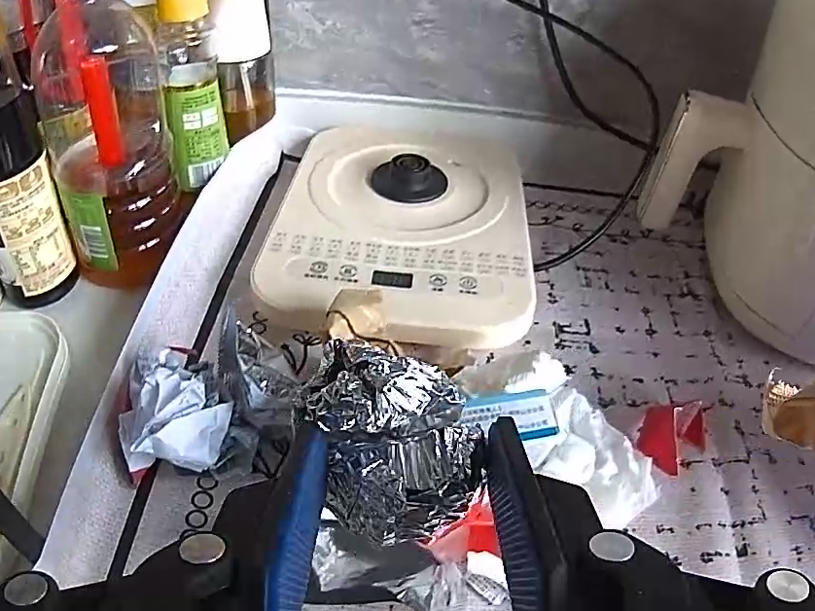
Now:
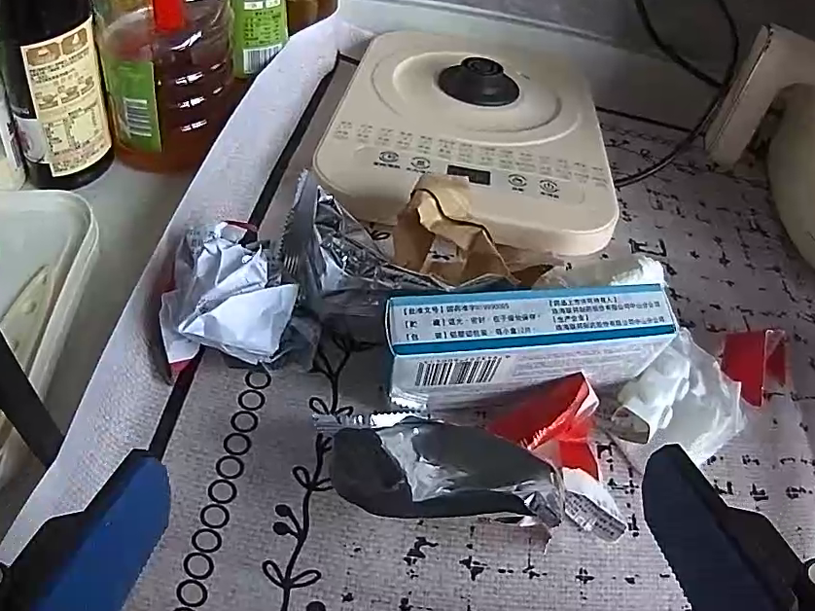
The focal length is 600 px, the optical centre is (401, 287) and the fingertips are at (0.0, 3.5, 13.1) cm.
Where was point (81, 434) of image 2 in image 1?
[59, 535]
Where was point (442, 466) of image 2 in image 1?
[357, 557]
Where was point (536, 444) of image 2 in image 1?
[445, 532]
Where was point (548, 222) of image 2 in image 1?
[465, 320]
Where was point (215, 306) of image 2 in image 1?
[159, 429]
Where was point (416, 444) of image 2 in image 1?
[334, 539]
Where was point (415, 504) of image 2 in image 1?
[329, 592]
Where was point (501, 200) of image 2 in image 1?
[420, 304]
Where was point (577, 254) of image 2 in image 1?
[496, 346]
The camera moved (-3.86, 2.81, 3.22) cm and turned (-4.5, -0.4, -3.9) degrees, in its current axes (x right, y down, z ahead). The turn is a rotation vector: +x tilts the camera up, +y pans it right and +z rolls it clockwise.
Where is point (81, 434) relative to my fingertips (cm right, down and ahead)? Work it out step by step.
In image 1: (59, 535)
Lens distortion: too large to triangulate
Estimated depth ≈ 18.9 cm
Right of the camera ≈ -11.5 cm
Down from the camera ≈ 5.3 cm
Offset = (right, down, depth) − fingertips = (-11.5, 5.3, 18.9) − (0.0, 3.5, 13.1) = (-11.5, 1.8, 5.8) cm
Would closing now pinch that exact spot? no
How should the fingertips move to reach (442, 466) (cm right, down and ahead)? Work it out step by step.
In image 1: (357, 557)
Lens distortion: too large to triangulate
Estimated depth ≈ 17.8 cm
Right of the camera ≈ 1.2 cm
Down from the camera ≈ 5.5 cm
Offset = (right, down, depth) − fingertips = (1.2, 5.5, 17.8) − (0.0, 3.5, 13.1) = (1.2, 2.0, 4.7) cm
Would closing now pinch that exact spot? no
